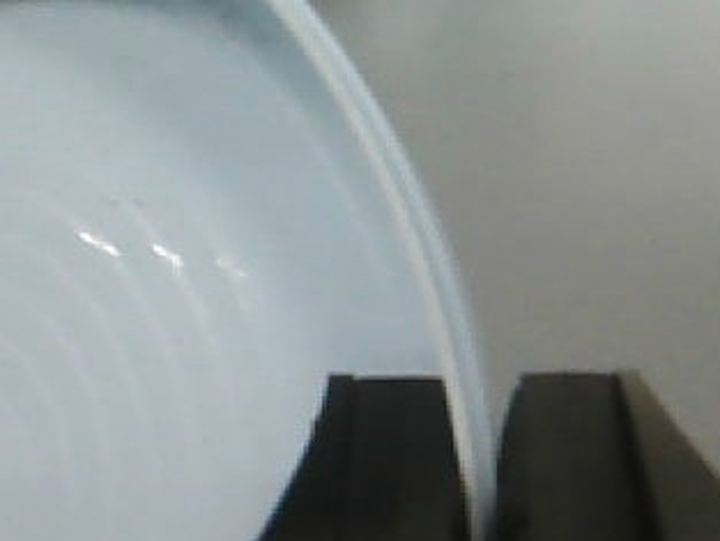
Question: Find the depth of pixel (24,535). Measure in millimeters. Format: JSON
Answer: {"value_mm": 164}

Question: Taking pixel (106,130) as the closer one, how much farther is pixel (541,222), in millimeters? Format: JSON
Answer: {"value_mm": 1731}

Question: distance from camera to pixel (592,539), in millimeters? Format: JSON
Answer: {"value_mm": 89}

